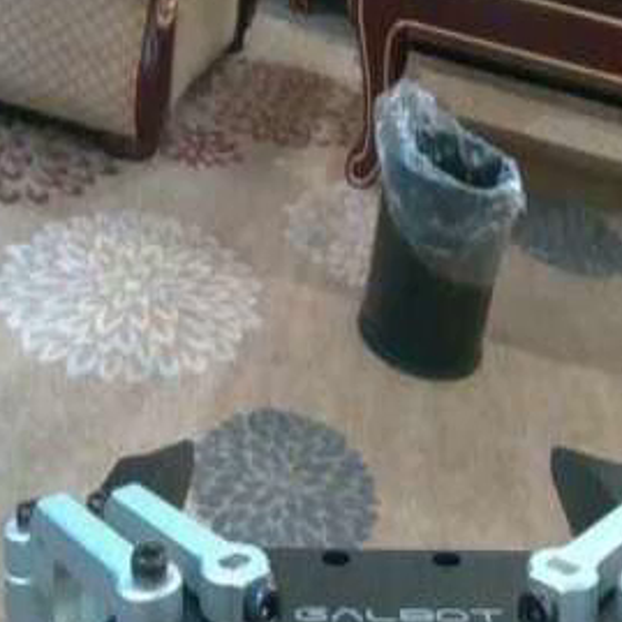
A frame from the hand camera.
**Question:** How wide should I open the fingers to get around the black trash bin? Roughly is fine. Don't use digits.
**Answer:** Twenty-one centimetres

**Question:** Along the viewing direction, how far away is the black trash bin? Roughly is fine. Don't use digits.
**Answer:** One hundred eighteen centimetres

